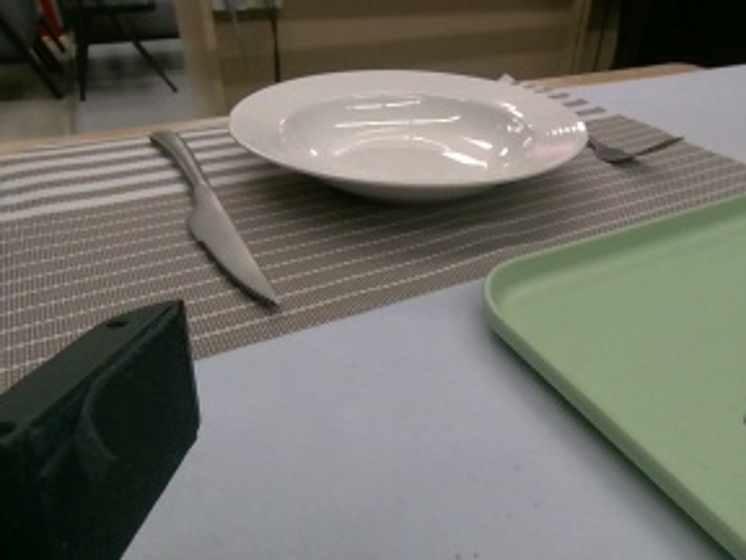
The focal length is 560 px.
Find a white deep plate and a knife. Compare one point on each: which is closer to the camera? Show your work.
White deep plate: pixel (407, 133), depth: about 38.7 cm
Knife: pixel (213, 219), depth: about 28.4 cm
Compare the depths: 28.4 < 38.7
Closer: knife
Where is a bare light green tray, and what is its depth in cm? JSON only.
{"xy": [695, 340], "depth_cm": 22.2}
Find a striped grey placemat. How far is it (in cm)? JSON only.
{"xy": [99, 234], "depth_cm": 27.8}
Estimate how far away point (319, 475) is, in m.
0.169
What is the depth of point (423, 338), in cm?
22.2
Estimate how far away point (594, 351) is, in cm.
21.4
